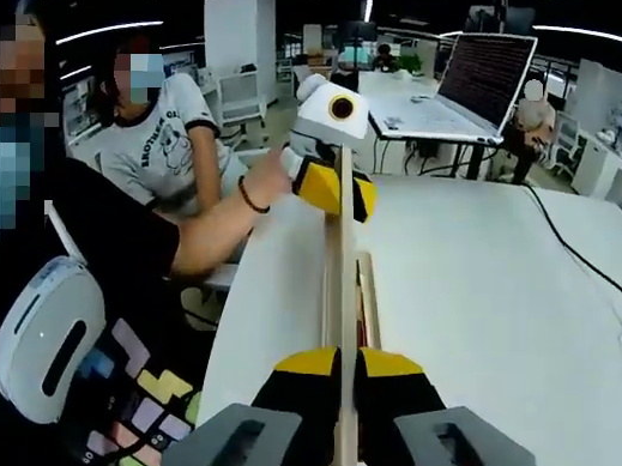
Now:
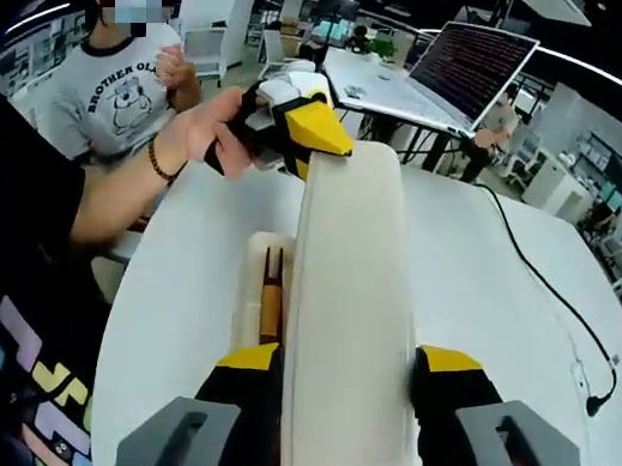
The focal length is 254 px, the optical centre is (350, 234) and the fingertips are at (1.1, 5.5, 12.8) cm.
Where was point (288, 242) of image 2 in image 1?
[362, 256]
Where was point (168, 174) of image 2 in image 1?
[263, 208]
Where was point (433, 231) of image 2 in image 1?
[478, 233]
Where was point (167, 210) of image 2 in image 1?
[258, 241]
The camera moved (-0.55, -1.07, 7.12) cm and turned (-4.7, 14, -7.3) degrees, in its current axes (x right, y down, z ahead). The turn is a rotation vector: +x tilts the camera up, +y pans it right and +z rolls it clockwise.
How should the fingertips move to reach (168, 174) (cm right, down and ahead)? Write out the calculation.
Same point in image 1: (263, 208)
Lens distortion: too large to triangulate
Depth by eye ~ 21.9 cm
Right of the camera ~ -19.9 cm
Down from the camera ~ -6.6 cm
From the fingertips = (right, down, depth) - fingertips = (-19.9, -6.6, 21.9) - (1.1, 5.5, 12.8) = (-21.0, -12.1, 9.1) cm
If I closed now, would that point be between the fingertips? no
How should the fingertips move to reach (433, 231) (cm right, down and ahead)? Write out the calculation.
Same point in image 1: (478, 233)
Lens distortion: too large to triangulate
Depth by eye ~ 35.4 cm
Right of the camera ~ 12.0 cm
Down from the camera ~ -0.4 cm
From the fingertips = (right, down, depth) - fingertips = (12.0, -0.4, 35.4) - (1.1, 5.5, 12.8) = (10.9, -5.9, 22.6) cm
If I closed now, would that point be between the fingertips? no
